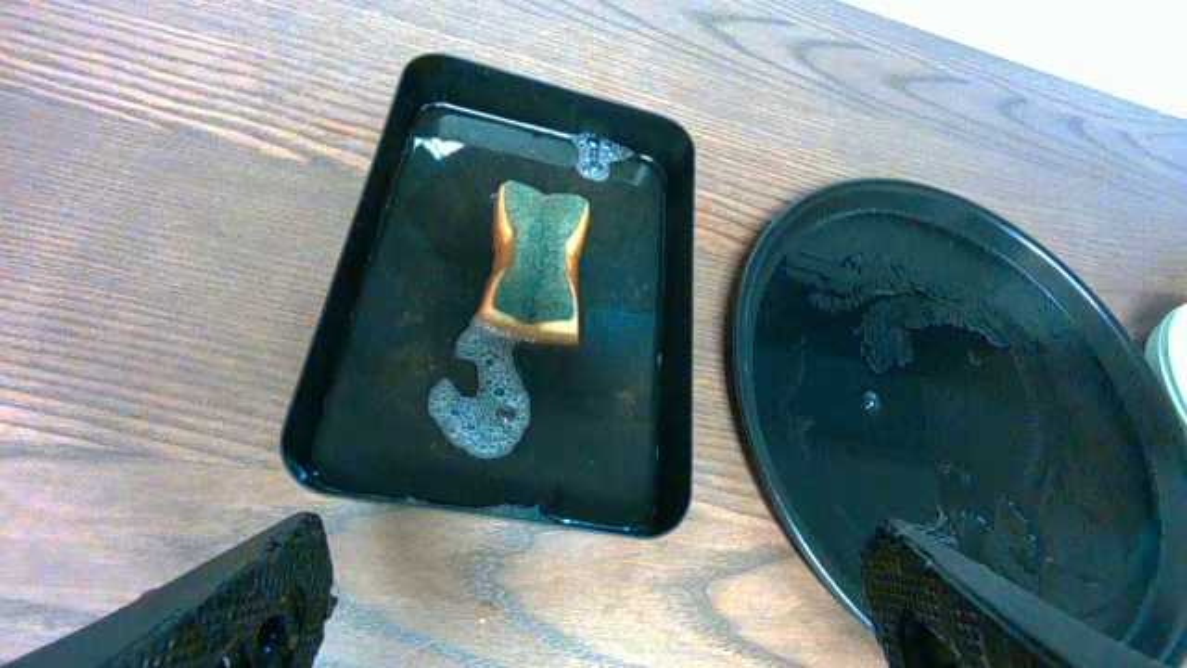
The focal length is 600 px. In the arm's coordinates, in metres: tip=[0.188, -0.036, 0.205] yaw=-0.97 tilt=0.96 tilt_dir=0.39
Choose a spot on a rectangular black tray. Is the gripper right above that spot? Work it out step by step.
Rectangular black tray: at (485, 127)
Where the gripper would land: (463, 607)
Error right in the picture ≈ -0.019 m (measured in the arm's xy plane; from this camera angle, the point appears right of the landing spot)
Error up in the picture ≈ 0.287 m
Picture right, in the arm's axes = (cos(yaw), sin(yaw)) = (cos(-0.97), sin(-0.97)) = (0.565, -0.825)
Picture up, in the arm's axes = (-sin(yaw), cos(yaw)) = (0.825, 0.565)
Move = error right × picture right + error up × picture up = -0.019 × (0.565, -0.825) + 0.287 × (0.825, 0.565) = (0.226, 0.178) m
Goal = tip + move = (0.188, -0.036) + (0.226, 0.178) = (0.414, 0.142) m
Length of the move = √(0.226² + 0.178²) = 0.288 m
Lined up (within 0.02 m)? 0.288 ≥ 0.02, so no
